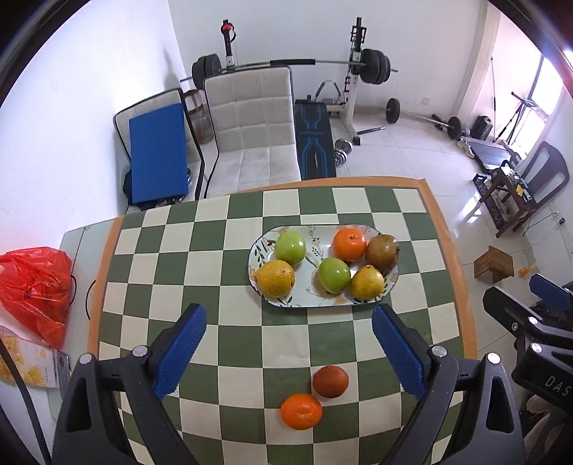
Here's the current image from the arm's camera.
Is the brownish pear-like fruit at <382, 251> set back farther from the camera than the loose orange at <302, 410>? yes
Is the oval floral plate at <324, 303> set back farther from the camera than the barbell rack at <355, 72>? no
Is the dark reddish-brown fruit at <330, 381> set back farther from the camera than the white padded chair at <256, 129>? no
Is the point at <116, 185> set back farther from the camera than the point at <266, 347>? yes
